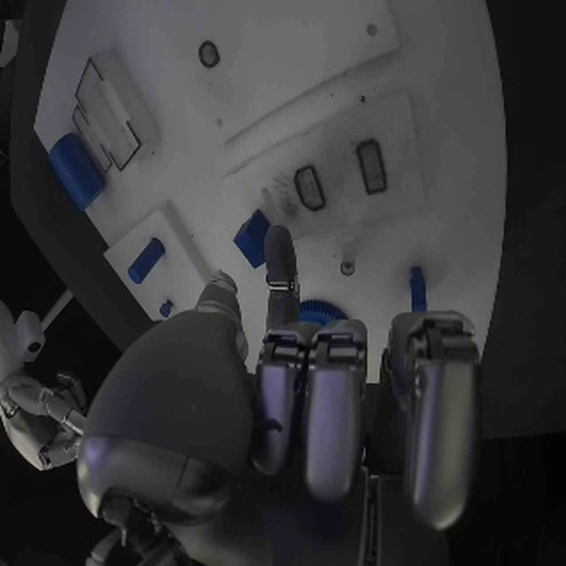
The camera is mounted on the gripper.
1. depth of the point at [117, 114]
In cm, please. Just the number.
13.0
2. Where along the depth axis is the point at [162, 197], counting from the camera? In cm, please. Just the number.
18.9
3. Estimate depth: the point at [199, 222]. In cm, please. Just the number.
19.4
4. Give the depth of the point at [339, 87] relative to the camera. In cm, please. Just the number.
11.1
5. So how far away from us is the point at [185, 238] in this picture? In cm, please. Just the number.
20.1
